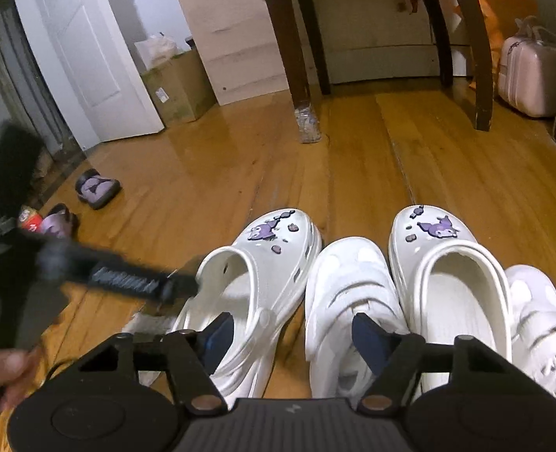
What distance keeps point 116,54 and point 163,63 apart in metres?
0.22

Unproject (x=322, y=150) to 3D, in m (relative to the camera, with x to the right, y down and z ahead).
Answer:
(0.088, -0.153, 0.566)

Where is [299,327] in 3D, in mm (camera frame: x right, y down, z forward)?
(22, 106, 291)

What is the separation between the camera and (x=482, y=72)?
441 millimetres

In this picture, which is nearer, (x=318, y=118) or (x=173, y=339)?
(x=173, y=339)

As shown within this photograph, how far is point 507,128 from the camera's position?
498 millimetres

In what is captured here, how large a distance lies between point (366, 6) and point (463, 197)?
689mm

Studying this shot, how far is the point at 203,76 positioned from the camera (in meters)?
0.99

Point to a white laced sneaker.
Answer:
(544, 323)

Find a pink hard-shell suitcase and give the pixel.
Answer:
(533, 77)

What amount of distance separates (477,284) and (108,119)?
1.48 metres

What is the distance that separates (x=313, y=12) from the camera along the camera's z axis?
694mm

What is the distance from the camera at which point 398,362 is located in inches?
2.68

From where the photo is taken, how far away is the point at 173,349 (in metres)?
0.08

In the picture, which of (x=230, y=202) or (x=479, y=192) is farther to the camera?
(x=230, y=202)

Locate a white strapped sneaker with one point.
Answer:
(345,292)

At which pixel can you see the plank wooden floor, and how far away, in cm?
(369, 151), 52.1 cm

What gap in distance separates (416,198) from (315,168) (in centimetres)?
19.3

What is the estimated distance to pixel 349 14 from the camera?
69.6cm

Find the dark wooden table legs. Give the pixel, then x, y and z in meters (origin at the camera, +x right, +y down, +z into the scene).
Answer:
(291, 50), at (0.021, -0.340, 0.488)

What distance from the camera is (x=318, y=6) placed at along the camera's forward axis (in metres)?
0.69

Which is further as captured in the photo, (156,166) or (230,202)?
(156,166)

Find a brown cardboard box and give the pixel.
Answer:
[177, 85]
